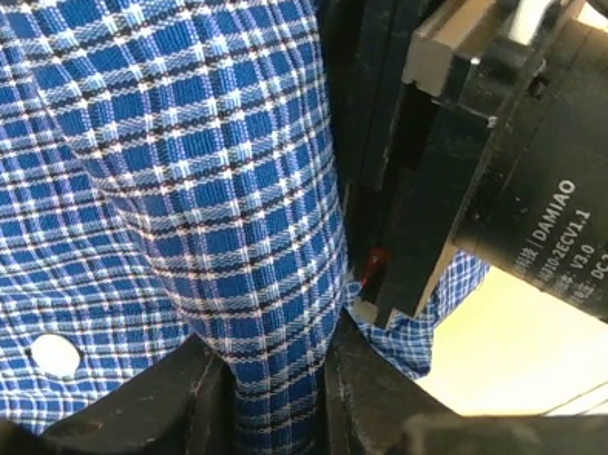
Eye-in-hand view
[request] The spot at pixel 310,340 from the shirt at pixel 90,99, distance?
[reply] 0.054 metres.
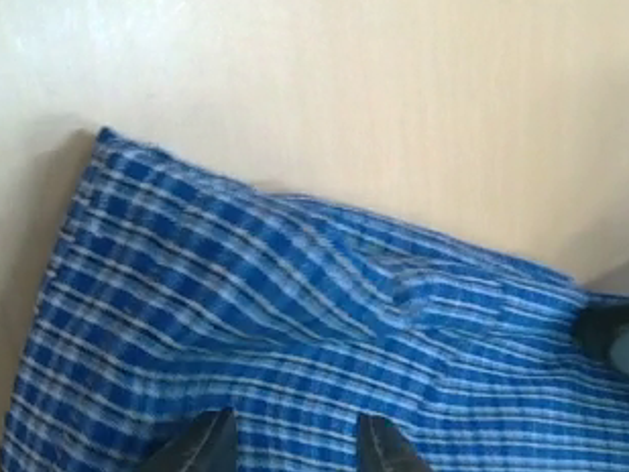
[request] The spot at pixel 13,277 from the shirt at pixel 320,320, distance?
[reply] 0.061 metres.
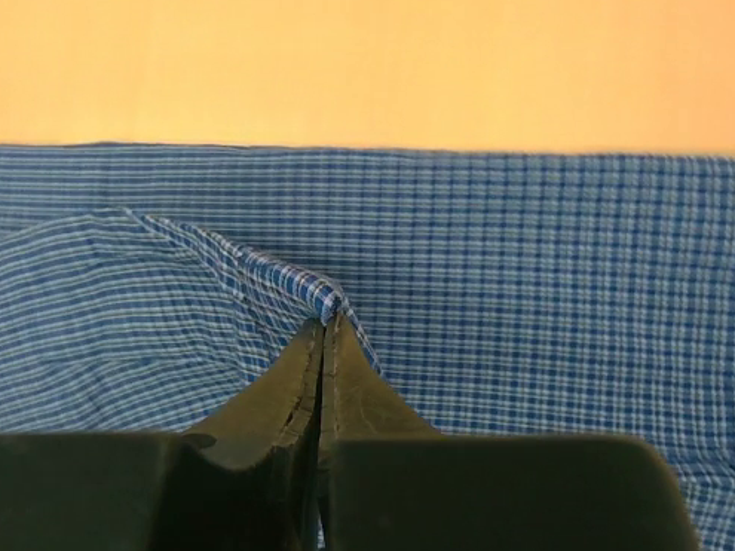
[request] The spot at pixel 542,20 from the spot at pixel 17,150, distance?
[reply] 0.311 metres.
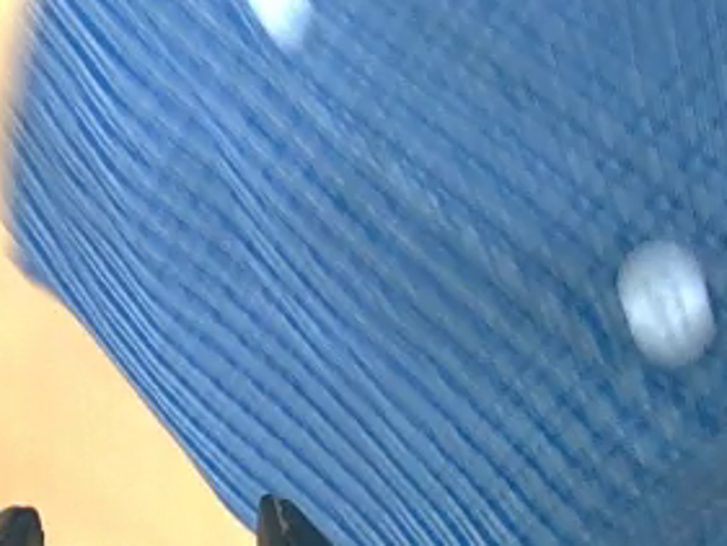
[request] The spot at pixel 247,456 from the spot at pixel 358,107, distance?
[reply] 0.085 metres.
